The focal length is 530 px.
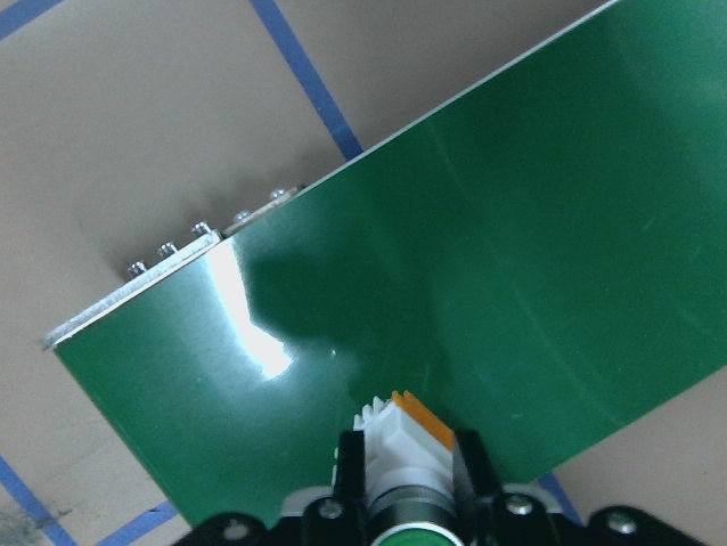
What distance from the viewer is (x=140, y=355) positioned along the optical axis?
19.9cm

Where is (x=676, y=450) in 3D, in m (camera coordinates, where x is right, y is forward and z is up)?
(0.180, 0.300, -0.102)

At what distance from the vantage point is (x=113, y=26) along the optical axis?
244 mm

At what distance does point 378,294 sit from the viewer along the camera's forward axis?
0.658 ft

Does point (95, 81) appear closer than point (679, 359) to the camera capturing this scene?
No

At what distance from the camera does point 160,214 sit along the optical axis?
0.259m

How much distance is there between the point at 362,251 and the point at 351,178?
2.7 cm

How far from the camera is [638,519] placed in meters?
0.104

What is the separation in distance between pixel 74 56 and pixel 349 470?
229 mm

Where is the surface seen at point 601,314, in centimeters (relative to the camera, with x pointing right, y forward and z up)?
(9.4, 20.7, -1.6)

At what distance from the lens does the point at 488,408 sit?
0.210 meters

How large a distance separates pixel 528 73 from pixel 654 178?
0.064 m

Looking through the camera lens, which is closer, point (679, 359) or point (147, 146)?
point (679, 359)

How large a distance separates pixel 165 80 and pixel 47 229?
0.304 ft

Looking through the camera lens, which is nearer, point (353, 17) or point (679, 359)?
point (679, 359)

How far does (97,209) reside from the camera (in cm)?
25.7

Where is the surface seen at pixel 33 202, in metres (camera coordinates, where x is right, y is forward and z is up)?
(-0.159, 0.255, 0.034)

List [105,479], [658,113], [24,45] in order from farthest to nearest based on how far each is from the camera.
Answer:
1. [105,479]
2. [24,45]
3. [658,113]

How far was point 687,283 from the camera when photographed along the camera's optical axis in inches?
8.13

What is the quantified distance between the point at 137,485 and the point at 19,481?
6.0 cm

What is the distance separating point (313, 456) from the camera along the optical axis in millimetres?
209

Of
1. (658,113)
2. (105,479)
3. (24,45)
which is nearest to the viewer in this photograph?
(658,113)

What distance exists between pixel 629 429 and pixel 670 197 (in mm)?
154
